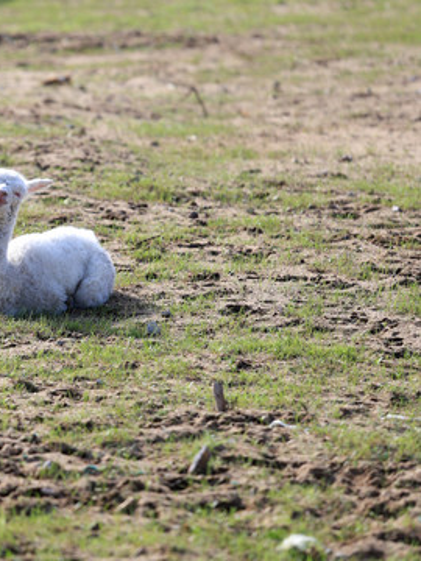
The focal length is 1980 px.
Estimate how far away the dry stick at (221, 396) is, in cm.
1193.7
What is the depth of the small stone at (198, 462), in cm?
1066.4
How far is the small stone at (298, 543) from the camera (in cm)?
928.1
